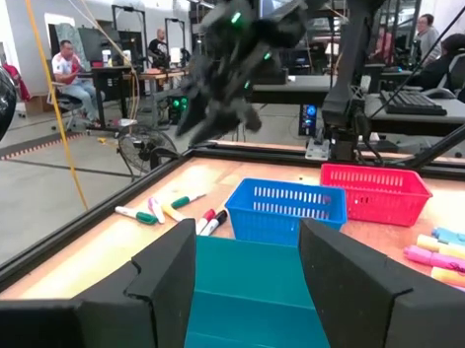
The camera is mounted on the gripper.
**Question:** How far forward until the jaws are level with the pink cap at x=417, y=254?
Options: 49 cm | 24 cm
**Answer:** 24 cm

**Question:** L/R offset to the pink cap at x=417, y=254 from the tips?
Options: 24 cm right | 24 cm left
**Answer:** 24 cm right

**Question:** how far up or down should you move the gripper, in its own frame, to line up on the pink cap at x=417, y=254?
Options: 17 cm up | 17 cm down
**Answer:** 17 cm down

